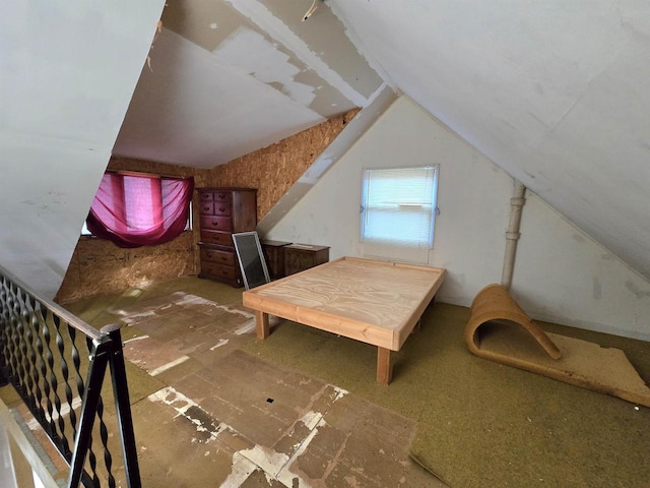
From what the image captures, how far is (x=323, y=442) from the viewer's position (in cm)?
138

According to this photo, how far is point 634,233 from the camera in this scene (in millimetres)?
1479

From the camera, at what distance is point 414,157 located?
329cm

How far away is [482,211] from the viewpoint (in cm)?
298

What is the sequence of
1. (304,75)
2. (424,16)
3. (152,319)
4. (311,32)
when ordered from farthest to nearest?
(152,319) → (304,75) → (311,32) → (424,16)

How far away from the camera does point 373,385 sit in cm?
182

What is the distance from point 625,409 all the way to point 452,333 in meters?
1.13

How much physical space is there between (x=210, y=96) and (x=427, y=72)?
1898 mm

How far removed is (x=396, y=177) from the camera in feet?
11.3

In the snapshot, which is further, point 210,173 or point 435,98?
point 210,173

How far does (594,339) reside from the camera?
245 centimetres

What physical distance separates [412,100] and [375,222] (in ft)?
5.22

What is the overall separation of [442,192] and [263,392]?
9.48 ft

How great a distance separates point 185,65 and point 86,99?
2.42ft

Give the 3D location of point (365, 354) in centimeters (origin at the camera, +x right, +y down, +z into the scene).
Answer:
(35, 96, 221)

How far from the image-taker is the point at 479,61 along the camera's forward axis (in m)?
1.02

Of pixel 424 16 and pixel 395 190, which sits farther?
pixel 395 190

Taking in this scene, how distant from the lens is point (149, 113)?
8.12 feet

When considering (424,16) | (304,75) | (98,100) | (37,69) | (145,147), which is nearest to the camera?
(424,16)

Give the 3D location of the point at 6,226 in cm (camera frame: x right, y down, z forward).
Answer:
(-252, -14, 201)

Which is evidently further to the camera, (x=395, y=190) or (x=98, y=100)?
(x=395, y=190)

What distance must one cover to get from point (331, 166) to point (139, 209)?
116 inches

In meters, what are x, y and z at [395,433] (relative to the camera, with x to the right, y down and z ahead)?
(0.40, 1.07, 1.44)
